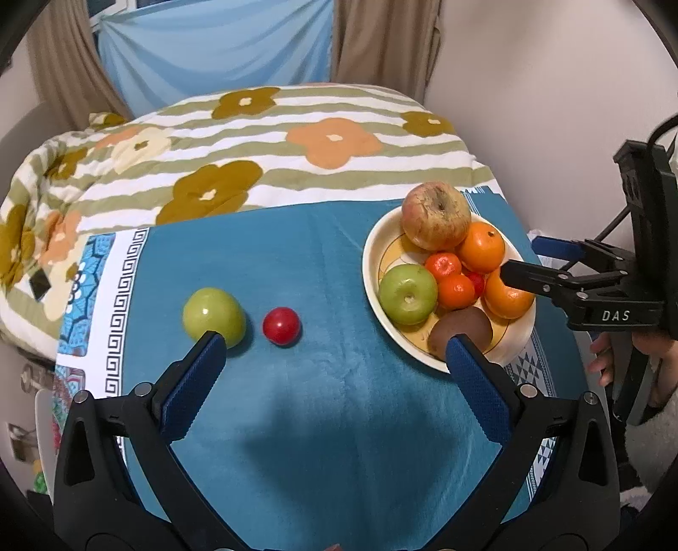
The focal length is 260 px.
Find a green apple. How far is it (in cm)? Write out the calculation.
Location: (408, 289)
Endpoints: (407, 264), (407, 324)
Size in the image = 324 - 264 = 60 px
Physical size ≈ 5.0 cm
Depth = focal length · physical size / size in the image = 260 · 5.0 / 60 = 21.7 cm
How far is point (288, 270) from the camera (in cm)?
26.3
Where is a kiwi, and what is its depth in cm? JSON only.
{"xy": [469, 320], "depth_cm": 19.8}
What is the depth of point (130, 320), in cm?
20.9
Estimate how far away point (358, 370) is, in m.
0.211
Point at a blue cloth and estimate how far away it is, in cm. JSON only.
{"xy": [283, 52], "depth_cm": 103.1}
